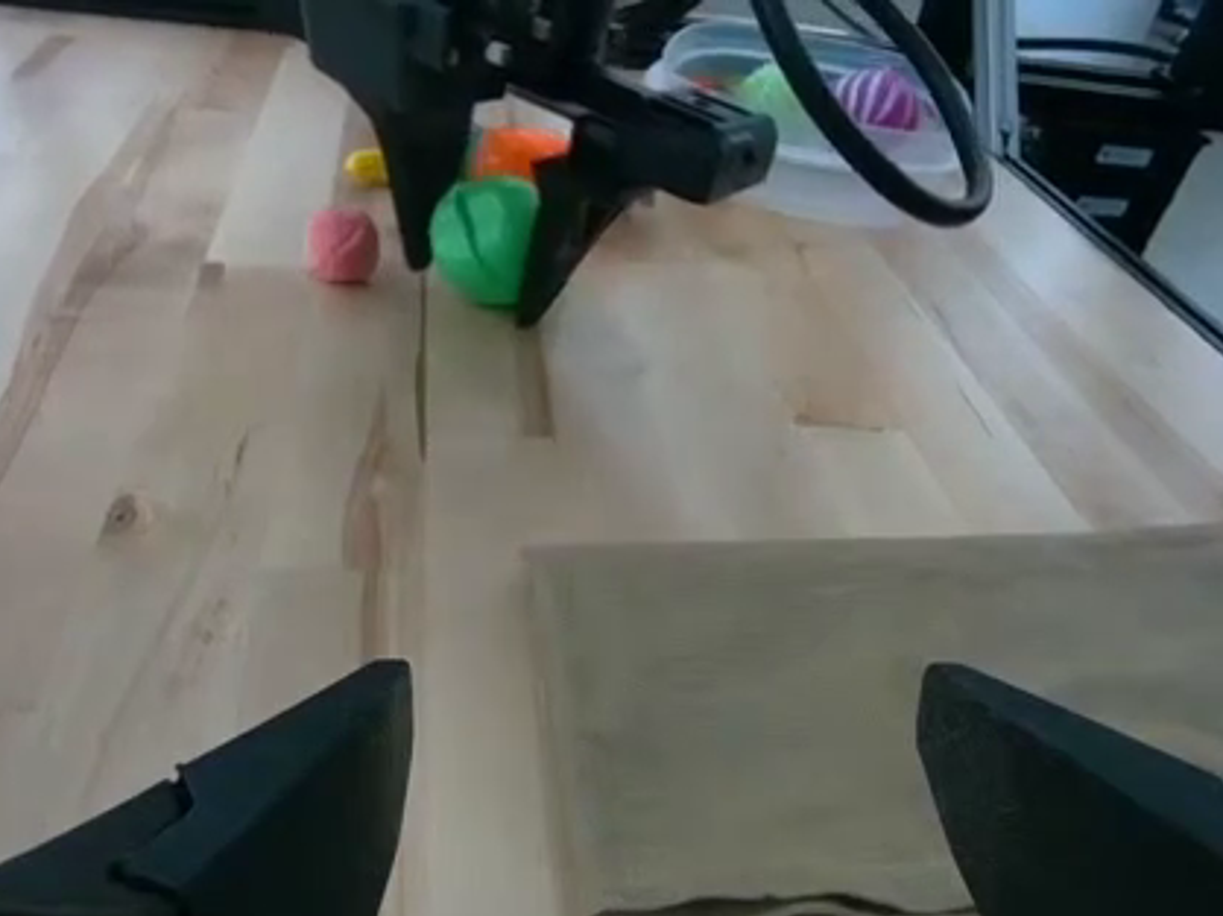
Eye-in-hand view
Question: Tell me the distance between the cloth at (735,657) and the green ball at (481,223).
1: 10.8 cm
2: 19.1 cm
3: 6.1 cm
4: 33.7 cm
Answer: 2

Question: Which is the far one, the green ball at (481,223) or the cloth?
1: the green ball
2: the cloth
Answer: 1

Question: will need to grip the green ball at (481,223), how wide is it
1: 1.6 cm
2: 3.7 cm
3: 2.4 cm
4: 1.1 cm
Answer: 2

